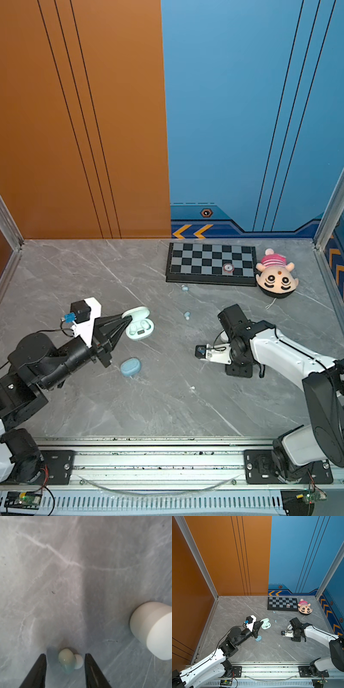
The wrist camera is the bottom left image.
Query: How far is the white charging case @ [161, 630] beyond the grey marble tabletop @ [14, 578] as seen from the camera in m? Tell me briefly.
Result: By about 0.035m.
Query: What's the camera depth reading for the mint earbud @ [66, 662] in m? Tell me briefly.
Result: 0.101m.
Query: Could you estimate how far the spot at [7, 532] is from the camera in m? Answer in a sentence.
Result: The camera is 0.057m from the spot at [7, 532].
Query: please estimate depth for the spot at [170, 565]
In m, please. Tell me briefly.
Result: Estimated at 0.114m.
Query: What's the camera-distance offset of the spot at [144, 626] beyond the spot at [62, 537] in m? Tell me briefly.
Result: Around 0.034m deeper.
Query: Guess how far the spot at [168, 639] is from the lens. In m, please. Tell me briefly.
Result: Close to 0.110m.
Query: Give me the range from the camera to the spot at [7, 559]. In m, please. Answer in a sentence.
Result: The spot at [7, 559] sits about 0.062m away.
